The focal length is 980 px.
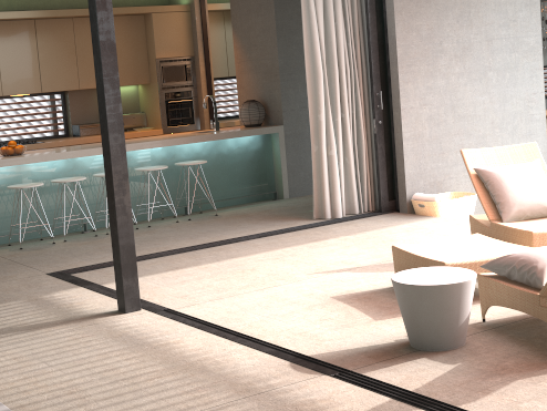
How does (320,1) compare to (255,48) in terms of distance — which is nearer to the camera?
(320,1)

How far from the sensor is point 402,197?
10.3 metres

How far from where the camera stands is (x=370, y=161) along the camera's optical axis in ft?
34.2

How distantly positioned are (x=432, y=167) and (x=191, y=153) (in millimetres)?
2843

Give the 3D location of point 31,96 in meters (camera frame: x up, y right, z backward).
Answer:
(1.46, -3.25, -13.02)

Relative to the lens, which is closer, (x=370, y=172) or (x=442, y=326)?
(x=442, y=326)

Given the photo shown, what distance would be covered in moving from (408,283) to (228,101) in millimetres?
9662

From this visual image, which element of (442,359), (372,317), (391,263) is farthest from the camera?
(391,263)

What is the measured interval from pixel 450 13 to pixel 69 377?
258 inches

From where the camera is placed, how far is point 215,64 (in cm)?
1396

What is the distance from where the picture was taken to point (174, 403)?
15.9 feet

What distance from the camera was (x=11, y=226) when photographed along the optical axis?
1029 cm

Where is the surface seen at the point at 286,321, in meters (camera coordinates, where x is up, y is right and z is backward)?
(-0.75, 0.08, -6.32)

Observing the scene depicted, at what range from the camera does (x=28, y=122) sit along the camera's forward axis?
42.7 ft

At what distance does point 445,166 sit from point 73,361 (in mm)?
5844

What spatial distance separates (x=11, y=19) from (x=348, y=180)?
4937mm

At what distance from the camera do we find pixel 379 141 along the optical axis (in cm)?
1027

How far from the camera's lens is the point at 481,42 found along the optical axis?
35.1 feet

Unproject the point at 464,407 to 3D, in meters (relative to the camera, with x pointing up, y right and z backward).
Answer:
(-0.93, 0.88, -4.57)

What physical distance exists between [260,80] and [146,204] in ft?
8.21

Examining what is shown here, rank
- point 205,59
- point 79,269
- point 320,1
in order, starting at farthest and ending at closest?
point 205,59
point 320,1
point 79,269

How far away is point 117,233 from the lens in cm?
670

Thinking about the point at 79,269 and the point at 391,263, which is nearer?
the point at 391,263
